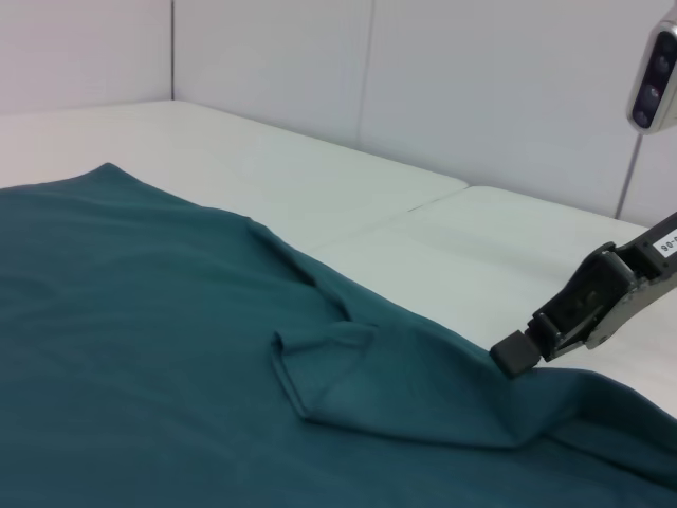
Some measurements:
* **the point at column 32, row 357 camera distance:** 39.1 centimetres
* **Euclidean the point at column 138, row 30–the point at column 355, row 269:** 72.3 centimetres
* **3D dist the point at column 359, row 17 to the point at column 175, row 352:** 68.0 centimetres
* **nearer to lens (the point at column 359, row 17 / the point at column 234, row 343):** The point at column 234, row 343
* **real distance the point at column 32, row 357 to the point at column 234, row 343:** 12.1 centimetres
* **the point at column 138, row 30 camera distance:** 107.5 centimetres
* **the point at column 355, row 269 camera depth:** 56.9 centimetres
